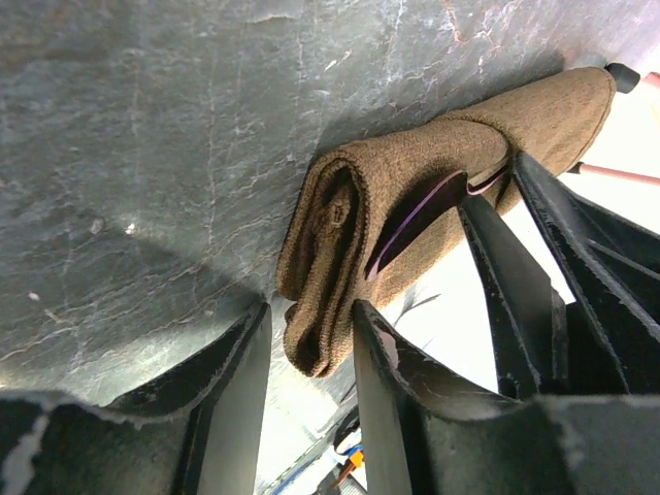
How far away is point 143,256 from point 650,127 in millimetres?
685

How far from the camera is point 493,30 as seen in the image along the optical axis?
15.0cm

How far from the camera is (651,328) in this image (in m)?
0.137

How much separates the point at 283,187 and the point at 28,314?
0.200 feet

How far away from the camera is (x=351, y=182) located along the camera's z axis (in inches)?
4.50

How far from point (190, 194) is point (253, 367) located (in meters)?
0.054

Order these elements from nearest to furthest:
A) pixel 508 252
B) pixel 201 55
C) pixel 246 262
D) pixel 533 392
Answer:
pixel 201 55 < pixel 246 262 < pixel 533 392 < pixel 508 252

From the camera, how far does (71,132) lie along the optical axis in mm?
60

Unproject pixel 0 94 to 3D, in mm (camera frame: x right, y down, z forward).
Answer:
(-39, -18, 51)

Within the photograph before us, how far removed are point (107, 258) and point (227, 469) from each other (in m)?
0.046

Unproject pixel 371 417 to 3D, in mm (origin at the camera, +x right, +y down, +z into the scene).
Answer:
(10, 42, 109)

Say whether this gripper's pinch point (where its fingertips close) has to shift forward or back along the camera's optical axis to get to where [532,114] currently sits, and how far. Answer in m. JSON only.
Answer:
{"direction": "forward", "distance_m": 0.035}

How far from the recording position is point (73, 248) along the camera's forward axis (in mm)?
73

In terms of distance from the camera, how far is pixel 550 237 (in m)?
0.158

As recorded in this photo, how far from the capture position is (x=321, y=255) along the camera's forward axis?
0.408 ft

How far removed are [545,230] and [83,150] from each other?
0.482ft

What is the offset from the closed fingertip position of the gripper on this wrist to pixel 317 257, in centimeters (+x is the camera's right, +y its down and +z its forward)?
(0.4, -1.6, -2.3)

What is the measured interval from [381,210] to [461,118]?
64 mm

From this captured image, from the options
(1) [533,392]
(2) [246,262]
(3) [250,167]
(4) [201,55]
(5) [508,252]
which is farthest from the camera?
(5) [508,252]

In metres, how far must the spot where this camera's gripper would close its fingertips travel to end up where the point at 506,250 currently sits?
0.088

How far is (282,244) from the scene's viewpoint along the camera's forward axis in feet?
0.432

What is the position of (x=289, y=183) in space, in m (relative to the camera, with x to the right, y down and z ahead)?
(-0.010, -0.016, 0.112)

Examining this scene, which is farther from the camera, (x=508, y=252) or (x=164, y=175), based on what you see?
(x=508, y=252)

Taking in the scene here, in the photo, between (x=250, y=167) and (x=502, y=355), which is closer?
(x=250, y=167)

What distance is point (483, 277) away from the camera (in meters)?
0.175

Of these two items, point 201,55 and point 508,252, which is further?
point 508,252

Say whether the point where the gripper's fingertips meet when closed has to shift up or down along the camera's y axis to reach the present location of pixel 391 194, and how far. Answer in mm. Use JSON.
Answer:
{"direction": "up", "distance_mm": 33}
